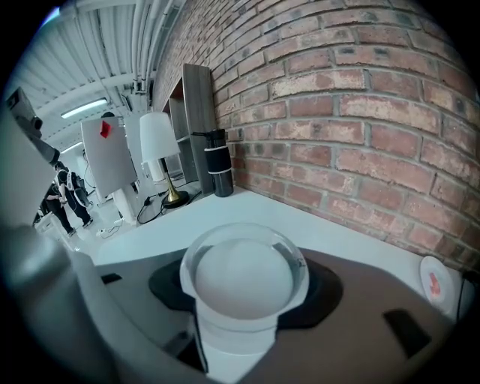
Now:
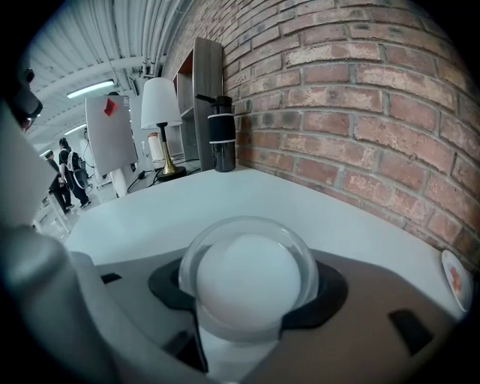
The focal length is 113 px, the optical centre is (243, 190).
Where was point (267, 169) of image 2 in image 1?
[261, 192]
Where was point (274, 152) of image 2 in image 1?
[266, 178]
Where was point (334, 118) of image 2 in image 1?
[318, 151]
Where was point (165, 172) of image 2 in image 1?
[170, 199]
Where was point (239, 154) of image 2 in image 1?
[236, 177]
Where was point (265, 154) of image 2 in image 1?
[259, 179]
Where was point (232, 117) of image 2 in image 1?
[226, 148]
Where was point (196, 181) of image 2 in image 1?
[199, 207]
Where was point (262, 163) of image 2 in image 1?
[257, 187]
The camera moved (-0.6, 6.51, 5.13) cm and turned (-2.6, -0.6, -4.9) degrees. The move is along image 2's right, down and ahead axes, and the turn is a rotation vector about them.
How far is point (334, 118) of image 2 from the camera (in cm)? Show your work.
Same point in image 1: (318, 151)
Lens distortion: too large to triangulate
Depth by eye ≈ 17.9 cm
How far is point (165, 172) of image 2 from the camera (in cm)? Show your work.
Same point in image 1: (170, 199)
Lens distortion: too large to triangulate
Depth by eye ≈ 40.2 cm
